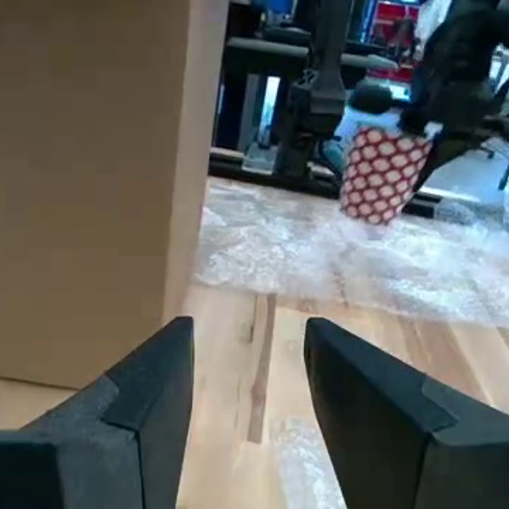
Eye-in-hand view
Input: Measured only along the gripper's pointing direction, how far away from the fingertips is the mug at pixel (386, 156)? [inches] Answer in JSON.
Output: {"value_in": 15.9}
Input: In this wrist-cam shot, is the mug at pixel (386, 156) right of the fingers? Answer in JSON.
Output: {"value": true}
